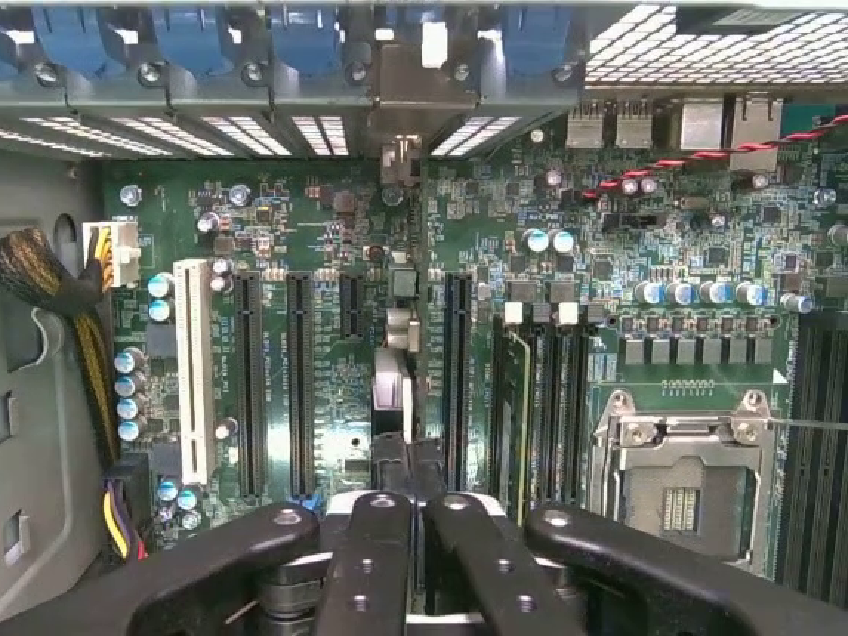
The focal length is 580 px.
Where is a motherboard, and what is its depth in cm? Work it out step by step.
Pixel: (592, 348)
Opposite edges: (112, 320), (798, 354)
Apparent size = sqrt((798 - 112)^2 + (354 - 320)^2) = 687 px
Physical size ≈ 27.4 cm
Distance from the camera = focal length * physical size / apparent size = 580 * 27.4 / 687 = 23.1 cm
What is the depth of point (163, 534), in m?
0.234
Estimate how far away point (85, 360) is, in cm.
21.4
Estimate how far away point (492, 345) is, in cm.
23.0
